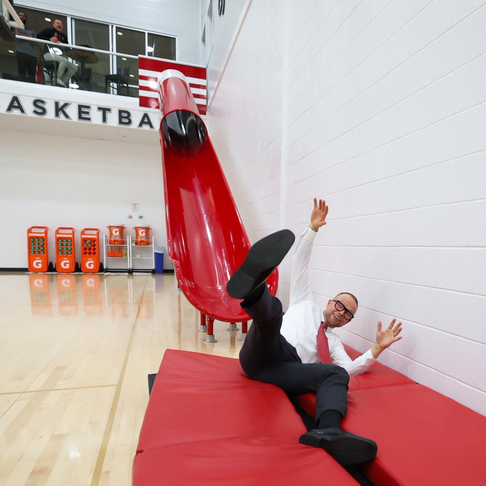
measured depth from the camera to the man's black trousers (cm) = 227
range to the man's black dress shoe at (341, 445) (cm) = 156
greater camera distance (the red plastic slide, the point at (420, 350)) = red plastic slide
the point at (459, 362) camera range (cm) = 205
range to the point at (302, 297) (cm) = 282
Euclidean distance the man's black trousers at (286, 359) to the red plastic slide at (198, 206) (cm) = 298
